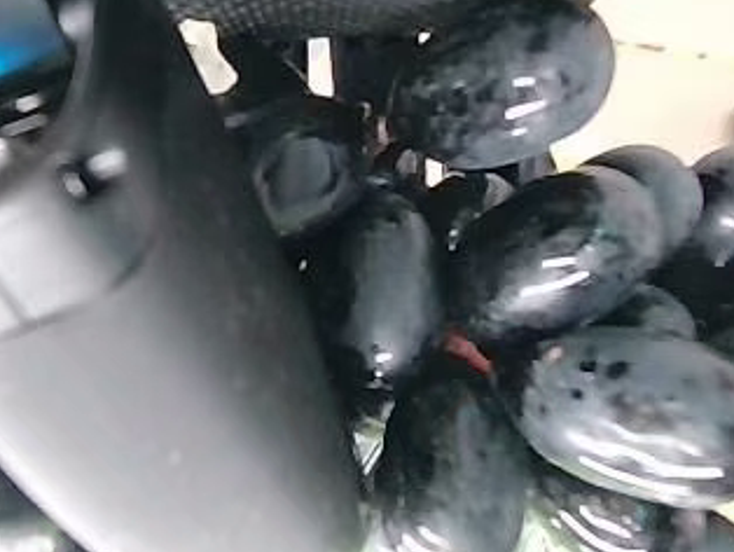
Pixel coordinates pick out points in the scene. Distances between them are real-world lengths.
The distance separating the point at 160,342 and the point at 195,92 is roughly 24 mm.
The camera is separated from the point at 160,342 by 61 mm.
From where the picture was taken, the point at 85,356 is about 58 mm away.
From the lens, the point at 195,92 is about 65 mm away.
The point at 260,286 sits 71 mm from the camera.
